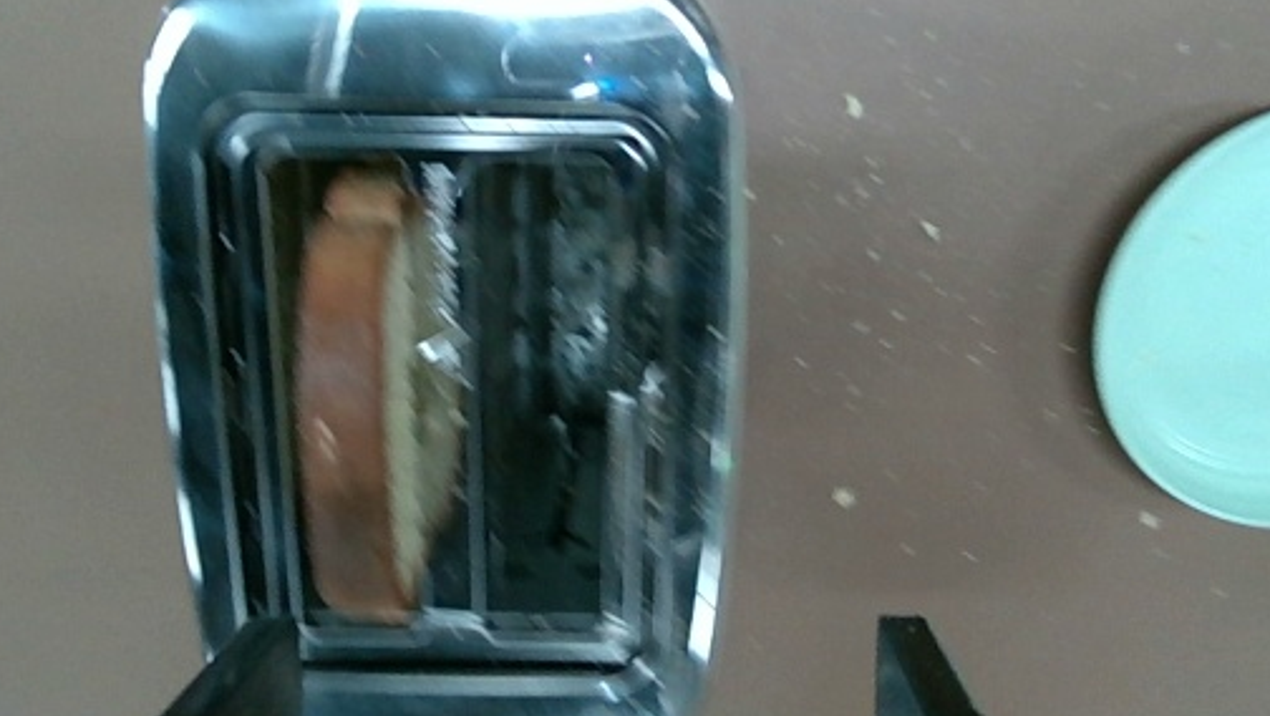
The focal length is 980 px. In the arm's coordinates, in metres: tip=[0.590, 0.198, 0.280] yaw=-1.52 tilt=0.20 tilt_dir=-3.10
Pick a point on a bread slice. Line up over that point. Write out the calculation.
Bread slice: pixel (379, 414)
Where the gripper would land: (614, 396)
Offset right in the image ≈ -0.049 m
Offset up in the image ≈ 0.016 m
Image right, in the arm's axes = (cos(yaw), sin(yaw)) = (cos(-1.52), sin(-1.52)) = (0.051, -0.999)
Image up, in the arm's axes = (-sin(yaw), cos(yaw)) = (0.999, 0.051)
Move = offset right × image right + offset up × image up = -0.049 × (0.051, -0.999) + 0.016 × (0.999, 0.051) = (0.013, 0.050) m
New position = tip + move = (0.590, 0.198) + (0.013, 0.050) = (0.603, 0.248) m
Length of the move = √(0.013² + 0.050²) = 0.052 m
Lined up before moving (within 0.02 m)? 0.052 ≥ 0.02, so no
